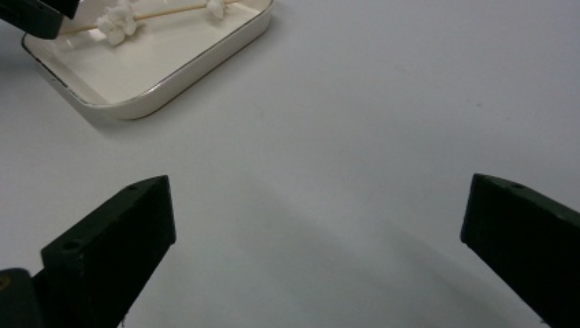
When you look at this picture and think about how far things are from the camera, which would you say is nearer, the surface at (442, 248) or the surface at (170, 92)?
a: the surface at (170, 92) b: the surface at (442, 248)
b

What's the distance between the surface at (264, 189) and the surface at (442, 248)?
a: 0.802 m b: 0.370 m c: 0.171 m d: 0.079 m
d

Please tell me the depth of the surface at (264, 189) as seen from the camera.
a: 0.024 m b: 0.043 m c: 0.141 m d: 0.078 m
c

